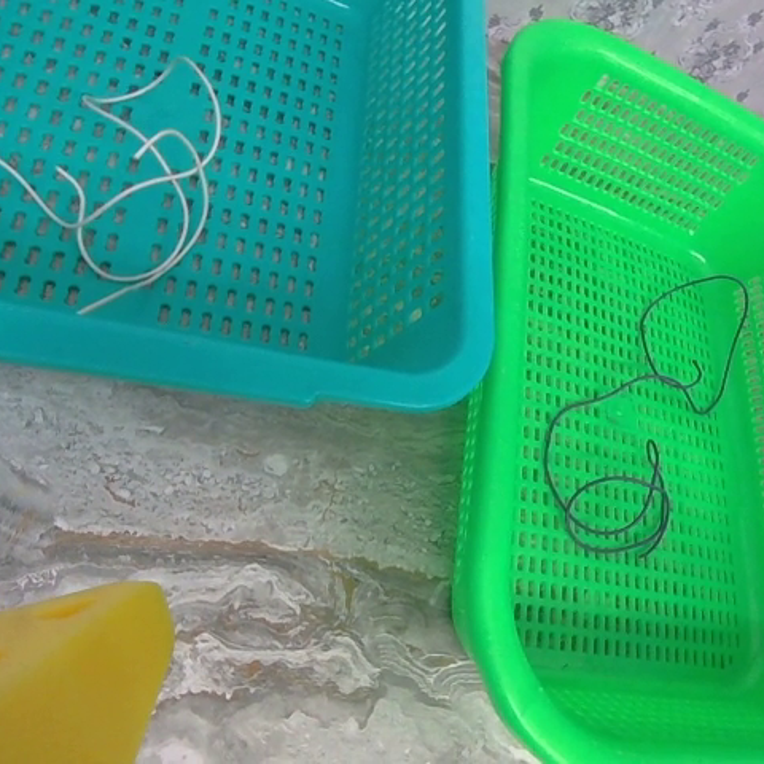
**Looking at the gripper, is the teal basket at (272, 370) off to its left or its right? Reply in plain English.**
For alignment with the teal basket at (272, 370), the direction of travel is left.

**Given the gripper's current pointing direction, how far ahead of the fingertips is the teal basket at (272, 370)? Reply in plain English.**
Along where the gripper points, the separation between its tips and the teal basket at (272, 370) is 10.0 cm.

